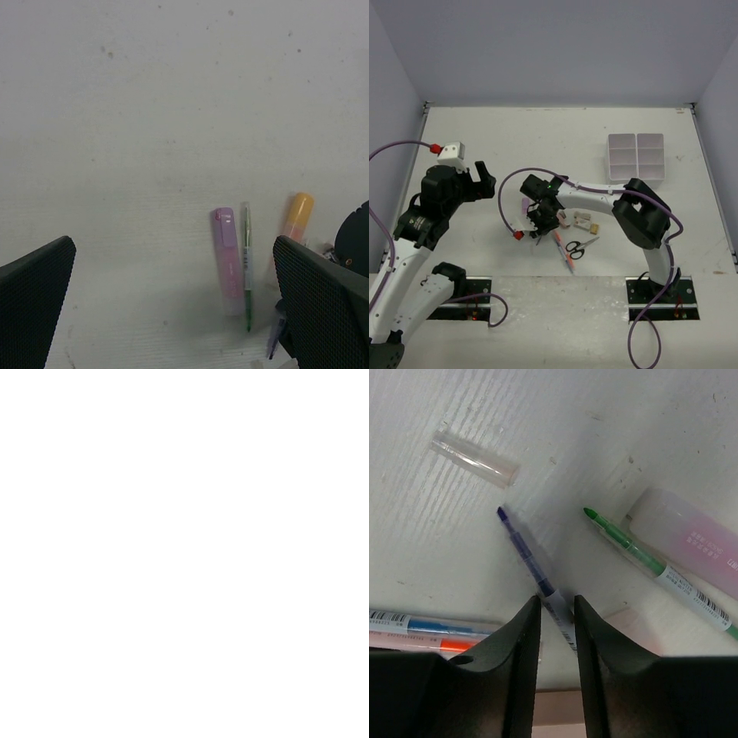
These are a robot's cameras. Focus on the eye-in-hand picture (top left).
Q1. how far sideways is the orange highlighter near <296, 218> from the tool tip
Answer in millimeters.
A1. Right: 137 mm.

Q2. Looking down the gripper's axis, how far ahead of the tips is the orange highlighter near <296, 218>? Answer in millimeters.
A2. 168 mm.

